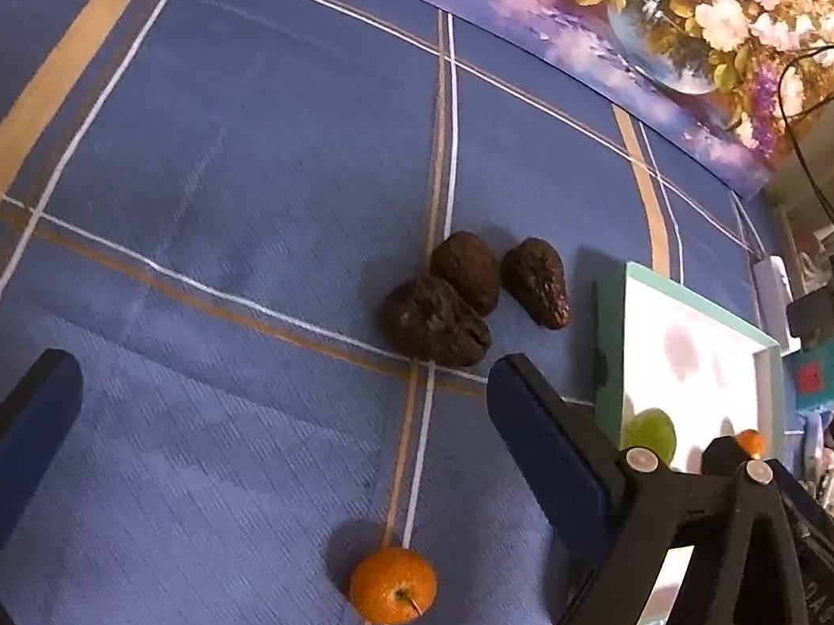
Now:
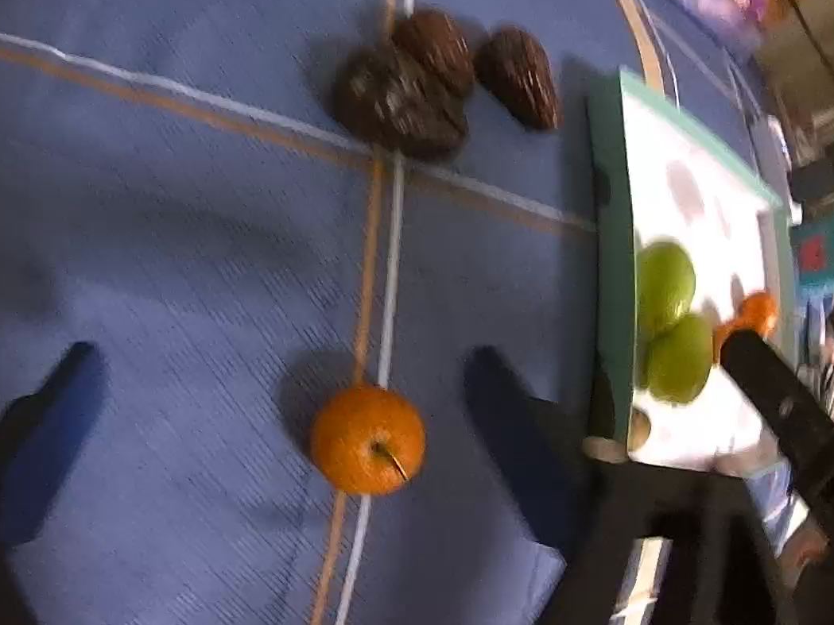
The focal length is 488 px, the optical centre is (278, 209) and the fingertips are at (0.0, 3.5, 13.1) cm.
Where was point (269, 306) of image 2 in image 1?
[323, 486]
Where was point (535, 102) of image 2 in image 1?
[549, 307]
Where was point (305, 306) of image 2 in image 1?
[351, 486]
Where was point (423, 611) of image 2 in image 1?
out of view
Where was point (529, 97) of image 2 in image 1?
[545, 303]
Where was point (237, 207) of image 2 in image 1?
[302, 411]
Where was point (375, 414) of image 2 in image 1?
[401, 569]
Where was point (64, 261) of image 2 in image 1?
[162, 448]
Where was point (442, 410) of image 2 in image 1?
[452, 565]
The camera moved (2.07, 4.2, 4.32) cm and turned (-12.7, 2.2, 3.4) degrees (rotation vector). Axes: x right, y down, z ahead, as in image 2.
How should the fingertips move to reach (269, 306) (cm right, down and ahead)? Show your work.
In image 1: (323, 486)
Lens distortion: too large to triangulate
Depth by eye ≈ 16.2 cm
Right of the camera = (x − centre x) × depth ÷ focal length = (269 − 278) × 16.2 ÷ 488 = -0.3 cm
Down from the camera = (y − centre y) × depth ÷ focal length = (306 − 209) × 16.2 ÷ 488 = 3.2 cm
From the fingertips = (right, down, depth) − fingertips = (-0.3, 3.2, 16.2) − (0.0, 3.5, 13.1) = (-0.3, -0.3, 3.1) cm
Between the fingers? no
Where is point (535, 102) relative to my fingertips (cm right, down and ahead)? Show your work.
In image 1: (549, 307)
Lens distortion: too large to triangulate
Depth by eye ≈ 20.4 cm
Right of the camera ≈ 12.2 cm
Down from the camera ≈ -5.1 cm
From the fingertips = (right, down, depth) − fingertips = (12.2, -5.1, 20.4) − (0.0, 3.5, 13.1) = (12.2, -8.6, 7.3) cm
Between the fingers? no
